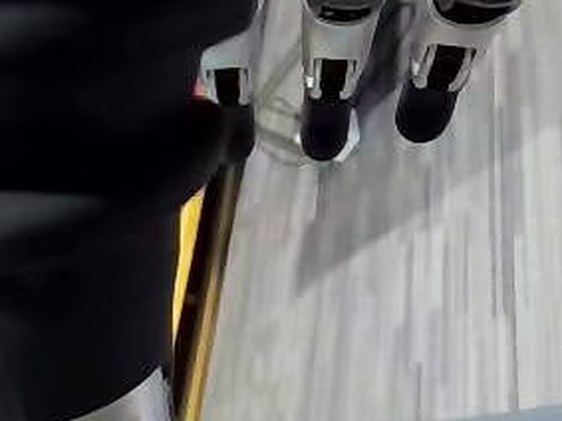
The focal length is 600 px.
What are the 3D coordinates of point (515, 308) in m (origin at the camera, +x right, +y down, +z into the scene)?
(0.354, 0.151, 0.933)

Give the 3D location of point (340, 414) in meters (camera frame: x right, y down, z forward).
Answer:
(0.126, 0.427, 1.234)

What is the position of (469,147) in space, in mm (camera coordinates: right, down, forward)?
(351, -113, 1188)

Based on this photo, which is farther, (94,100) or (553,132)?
(553,132)

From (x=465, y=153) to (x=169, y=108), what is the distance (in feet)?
3.917

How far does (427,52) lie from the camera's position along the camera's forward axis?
0.168 meters

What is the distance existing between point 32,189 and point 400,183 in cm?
134.1

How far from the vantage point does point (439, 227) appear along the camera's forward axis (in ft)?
3.867

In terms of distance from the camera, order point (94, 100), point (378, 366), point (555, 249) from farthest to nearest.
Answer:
point (378, 366), point (555, 249), point (94, 100)

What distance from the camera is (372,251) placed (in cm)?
136.4

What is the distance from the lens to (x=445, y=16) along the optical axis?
0.474 ft

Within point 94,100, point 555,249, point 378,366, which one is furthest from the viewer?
point 378,366

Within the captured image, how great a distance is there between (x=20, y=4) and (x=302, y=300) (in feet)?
5.118

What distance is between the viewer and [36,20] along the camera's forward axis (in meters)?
0.046

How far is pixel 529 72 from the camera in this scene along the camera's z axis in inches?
43.93

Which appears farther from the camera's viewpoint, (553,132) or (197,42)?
(553,132)

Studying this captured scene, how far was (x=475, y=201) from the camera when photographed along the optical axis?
1.114m

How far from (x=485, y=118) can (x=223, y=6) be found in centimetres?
119.8

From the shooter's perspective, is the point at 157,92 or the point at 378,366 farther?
the point at 378,366

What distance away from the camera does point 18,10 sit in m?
0.045

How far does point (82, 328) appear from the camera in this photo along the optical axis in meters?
0.091

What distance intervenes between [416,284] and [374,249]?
0.204 metres

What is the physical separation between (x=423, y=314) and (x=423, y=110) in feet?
3.182
